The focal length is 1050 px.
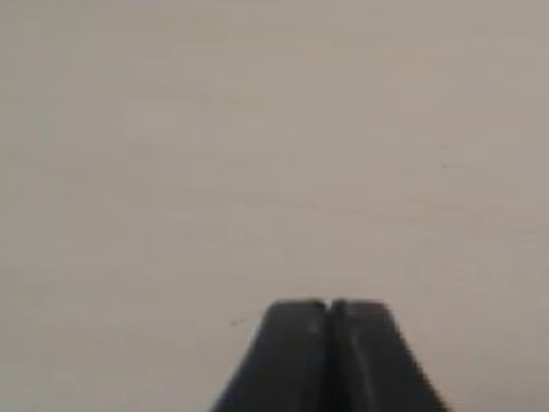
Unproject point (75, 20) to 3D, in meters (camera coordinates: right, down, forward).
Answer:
(-0.106, -0.099, 0.559)

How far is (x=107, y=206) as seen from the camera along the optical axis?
43.9cm

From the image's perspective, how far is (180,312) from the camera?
0.394m

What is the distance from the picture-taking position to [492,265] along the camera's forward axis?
0.428 metres

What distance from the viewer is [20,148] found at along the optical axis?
0.464m

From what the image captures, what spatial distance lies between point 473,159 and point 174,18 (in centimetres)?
18.8

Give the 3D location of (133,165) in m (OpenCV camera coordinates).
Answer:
(-0.061, -0.018, 0.461)

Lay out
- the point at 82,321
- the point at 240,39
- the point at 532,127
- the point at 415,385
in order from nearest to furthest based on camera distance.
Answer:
the point at 415,385
the point at 82,321
the point at 532,127
the point at 240,39

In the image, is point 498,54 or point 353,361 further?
point 498,54

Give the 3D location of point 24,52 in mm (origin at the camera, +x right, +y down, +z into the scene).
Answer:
(-125, -77, 529)

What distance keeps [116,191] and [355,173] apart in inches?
4.15

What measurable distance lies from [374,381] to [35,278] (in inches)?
12.62

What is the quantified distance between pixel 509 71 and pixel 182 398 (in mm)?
282

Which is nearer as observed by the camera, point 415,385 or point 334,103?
point 415,385

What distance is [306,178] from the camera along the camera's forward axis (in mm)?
465

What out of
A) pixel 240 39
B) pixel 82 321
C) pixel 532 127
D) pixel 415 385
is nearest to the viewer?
pixel 415 385

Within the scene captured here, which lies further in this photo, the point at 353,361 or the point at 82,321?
the point at 82,321

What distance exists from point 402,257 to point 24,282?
0.147 meters

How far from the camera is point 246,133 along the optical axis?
0.489 metres

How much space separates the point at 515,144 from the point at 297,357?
16.39 inches

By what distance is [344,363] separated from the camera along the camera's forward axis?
3.95 inches

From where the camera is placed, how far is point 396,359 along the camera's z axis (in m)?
0.102

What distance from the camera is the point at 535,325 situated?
1.319ft
